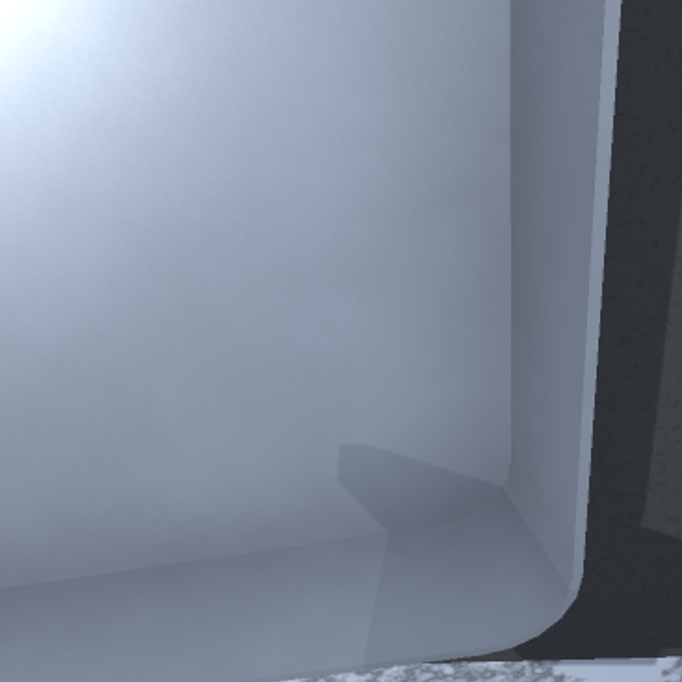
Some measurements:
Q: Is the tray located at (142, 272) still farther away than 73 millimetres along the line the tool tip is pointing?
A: yes
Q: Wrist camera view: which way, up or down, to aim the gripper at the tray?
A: up
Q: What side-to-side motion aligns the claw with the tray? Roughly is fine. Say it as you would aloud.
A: left by forty-three millimetres
